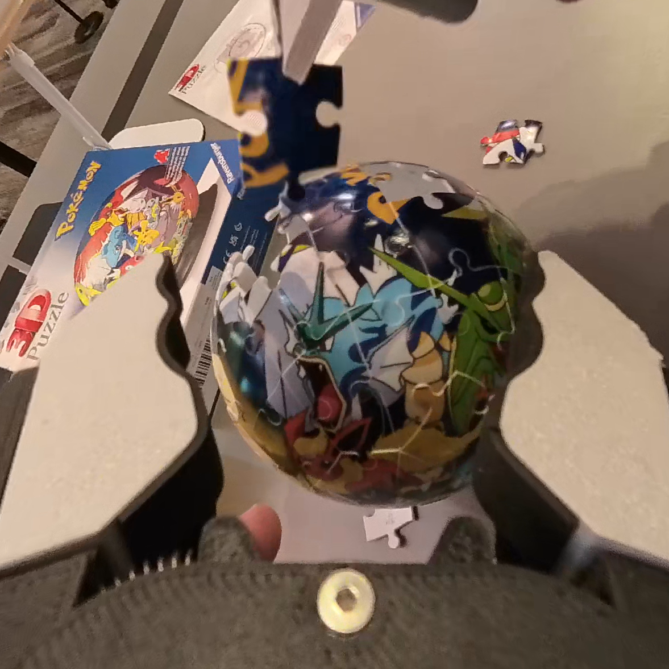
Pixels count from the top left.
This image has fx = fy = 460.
Judging by eye, the point at (x=67, y=144) is 22.9 in from the camera.
Straight-line distance, the point at (x=58, y=486) to the point at (x=236, y=311): 3.0 in.
Of the point at (x=419, y=624) and the point at (x=520, y=57), the lower depth value goes to the point at (x=419, y=624).
In terms of distance to the camera, between the point at (x=236, y=311) and the point at (x=58, y=486) the larger belongs to the point at (x=236, y=311).
The estimated depth of the point at (x=402, y=399) from the camera is 4.8 in.
